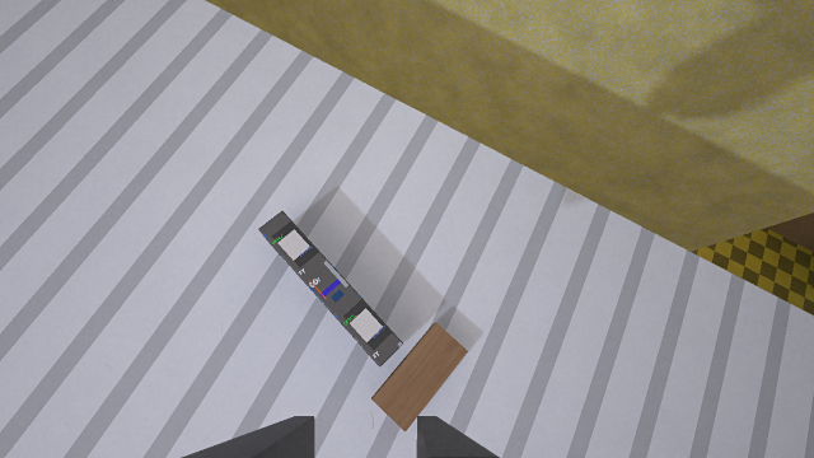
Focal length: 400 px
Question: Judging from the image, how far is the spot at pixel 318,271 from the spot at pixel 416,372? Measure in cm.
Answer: 8.6

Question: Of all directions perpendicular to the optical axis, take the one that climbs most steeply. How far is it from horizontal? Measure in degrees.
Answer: 19

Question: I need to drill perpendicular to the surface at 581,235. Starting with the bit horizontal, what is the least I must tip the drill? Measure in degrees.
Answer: 90

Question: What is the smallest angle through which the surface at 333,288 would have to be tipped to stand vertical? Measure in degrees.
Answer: 90

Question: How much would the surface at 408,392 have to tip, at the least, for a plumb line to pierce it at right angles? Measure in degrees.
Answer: 0

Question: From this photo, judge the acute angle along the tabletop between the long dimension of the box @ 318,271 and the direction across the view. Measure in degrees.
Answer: 46

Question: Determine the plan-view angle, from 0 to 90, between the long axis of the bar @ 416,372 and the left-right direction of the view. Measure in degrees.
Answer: 49

